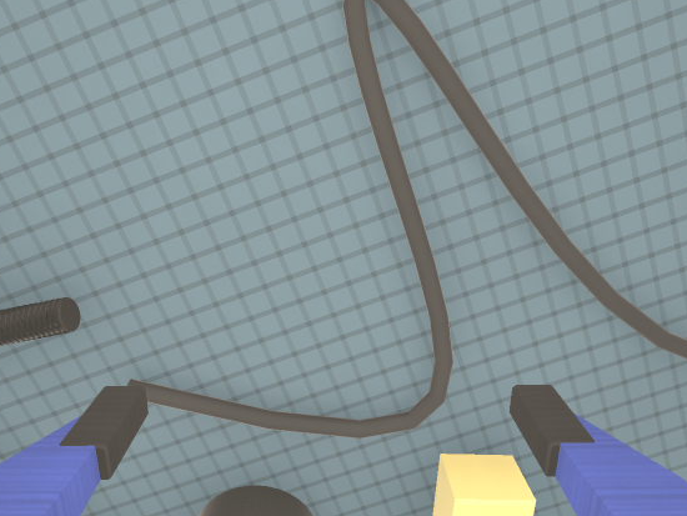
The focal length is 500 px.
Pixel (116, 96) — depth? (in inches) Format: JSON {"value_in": 6.0}
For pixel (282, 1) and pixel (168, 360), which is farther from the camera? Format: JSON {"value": "pixel (168, 360)"}
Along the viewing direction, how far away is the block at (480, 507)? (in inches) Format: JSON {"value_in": 6.7}
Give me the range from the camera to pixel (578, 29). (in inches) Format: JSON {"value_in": 5.9}
